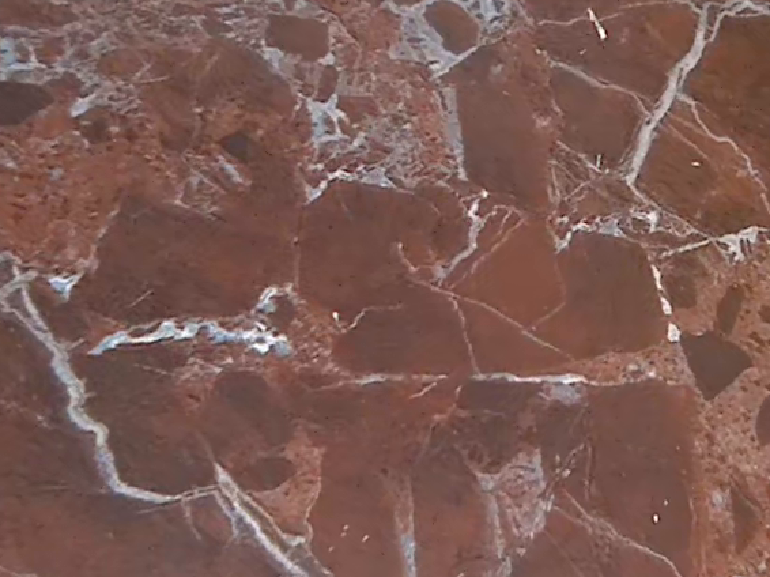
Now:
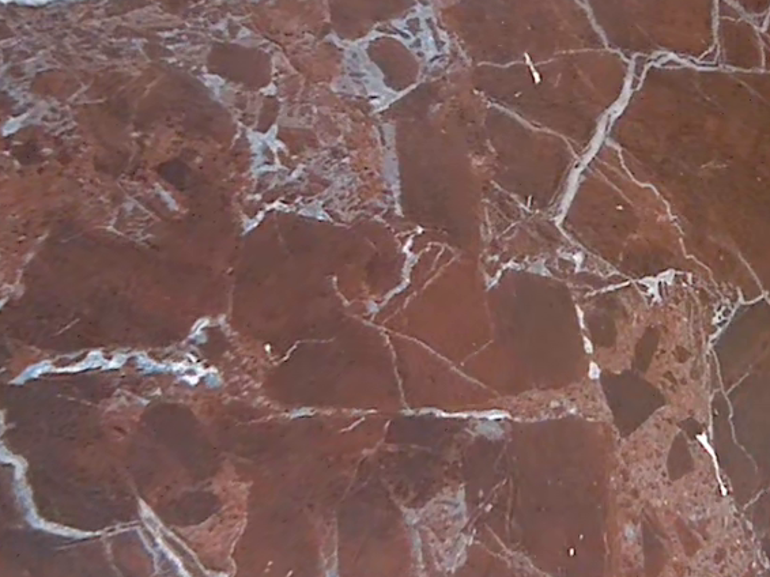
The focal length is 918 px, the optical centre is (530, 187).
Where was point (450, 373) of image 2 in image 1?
[522, 337]
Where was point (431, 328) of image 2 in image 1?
[501, 292]
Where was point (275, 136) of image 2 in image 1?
[335, 106]
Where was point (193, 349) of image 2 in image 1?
[262, 317]
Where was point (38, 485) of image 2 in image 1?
[119, 451]
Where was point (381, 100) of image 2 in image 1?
[440, 64]
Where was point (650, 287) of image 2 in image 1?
[732, 245]
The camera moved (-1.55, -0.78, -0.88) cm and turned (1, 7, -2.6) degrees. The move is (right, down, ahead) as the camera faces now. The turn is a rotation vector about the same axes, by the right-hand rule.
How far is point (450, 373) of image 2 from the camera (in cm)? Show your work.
Same point in image 1: (522, 337)
Lens distortion: small, but non-square pixels can throw off triangulation
Depth by eye ≈ 32.1 cm
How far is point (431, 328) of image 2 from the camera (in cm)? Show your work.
Same point in image 1: (501, 292)
Lens distortion: small, but non-square pixels can throw off triangulation
Depth by eye ≈ 32.0 cm
